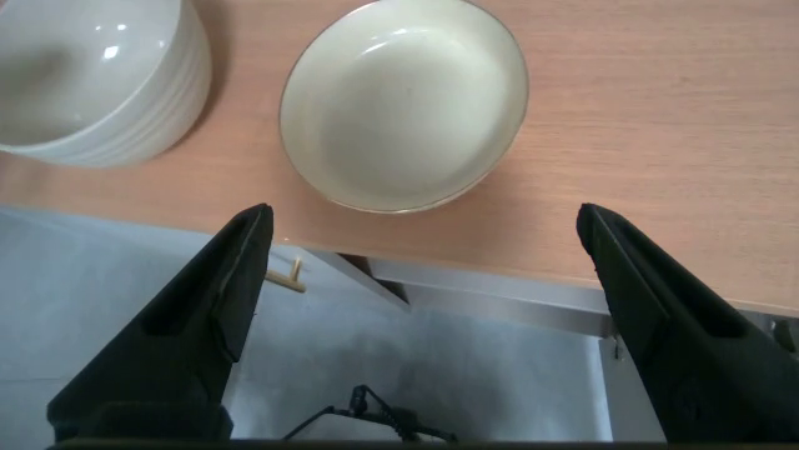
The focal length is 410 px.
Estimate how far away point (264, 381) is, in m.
1.023
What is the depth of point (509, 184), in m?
0.225
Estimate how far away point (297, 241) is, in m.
0.250
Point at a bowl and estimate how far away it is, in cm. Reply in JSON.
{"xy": [403, 104], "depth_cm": 26.0}
